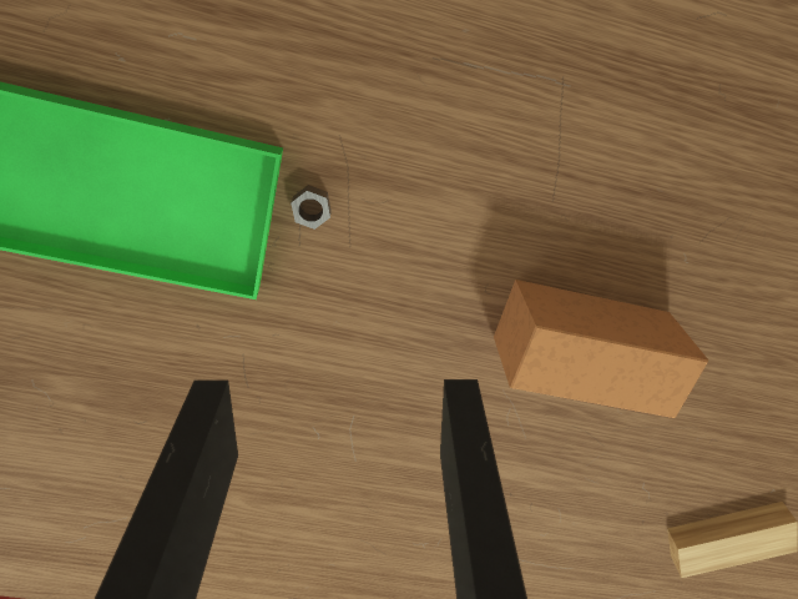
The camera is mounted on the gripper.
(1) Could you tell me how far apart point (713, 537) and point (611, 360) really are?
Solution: 18.9 cm
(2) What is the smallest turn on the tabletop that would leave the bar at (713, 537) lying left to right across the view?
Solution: 17°
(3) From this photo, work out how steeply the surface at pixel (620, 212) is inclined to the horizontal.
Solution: 0°
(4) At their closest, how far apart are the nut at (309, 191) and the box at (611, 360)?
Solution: 9.6 cm
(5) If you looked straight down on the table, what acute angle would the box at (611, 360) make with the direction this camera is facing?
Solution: 71°
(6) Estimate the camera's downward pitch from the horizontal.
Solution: 61°
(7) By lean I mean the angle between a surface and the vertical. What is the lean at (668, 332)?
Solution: 0°
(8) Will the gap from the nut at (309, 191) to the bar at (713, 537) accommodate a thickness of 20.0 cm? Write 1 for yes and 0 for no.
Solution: 1
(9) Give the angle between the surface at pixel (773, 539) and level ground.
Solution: 0°
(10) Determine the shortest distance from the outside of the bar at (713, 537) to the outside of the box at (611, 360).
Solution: 13.5 cm
